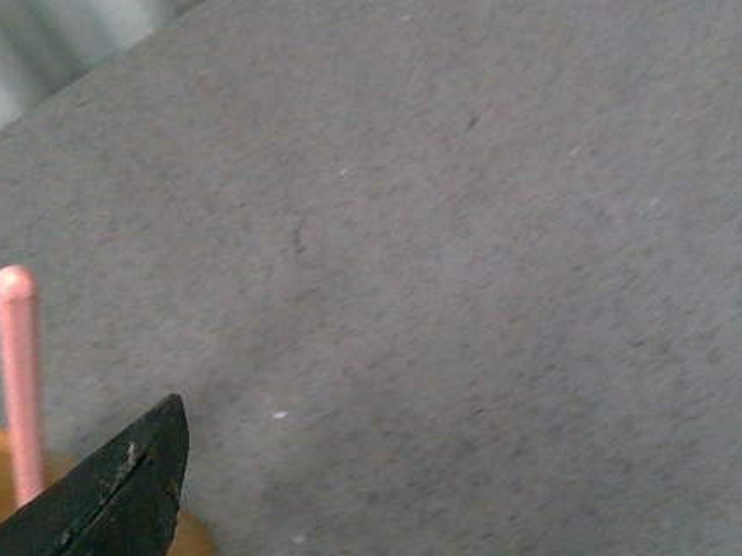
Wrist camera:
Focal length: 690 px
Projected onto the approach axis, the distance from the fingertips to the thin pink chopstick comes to 45 mm.
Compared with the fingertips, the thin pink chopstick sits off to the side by 88 mm to the left.
